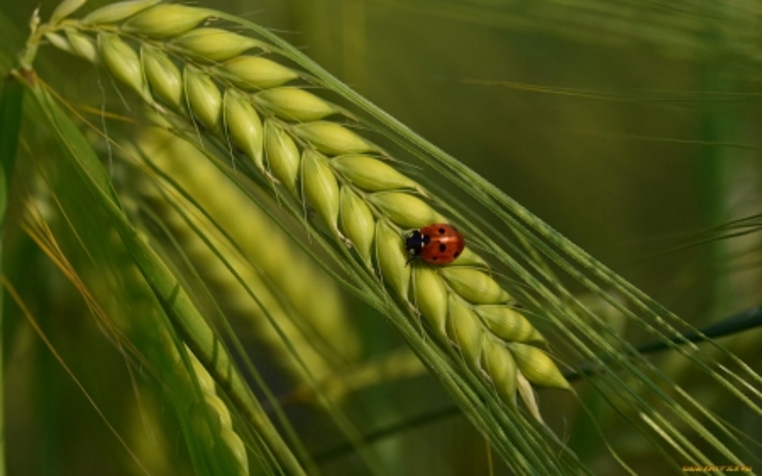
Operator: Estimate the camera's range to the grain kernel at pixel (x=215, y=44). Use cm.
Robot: about 13.4 cm
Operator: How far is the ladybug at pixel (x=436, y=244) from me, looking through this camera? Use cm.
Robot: about 14.0 cm
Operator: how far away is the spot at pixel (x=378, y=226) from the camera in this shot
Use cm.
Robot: about 13.9 cm
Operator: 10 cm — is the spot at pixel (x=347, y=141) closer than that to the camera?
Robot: no
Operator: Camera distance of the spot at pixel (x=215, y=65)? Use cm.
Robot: about 13.7 cm
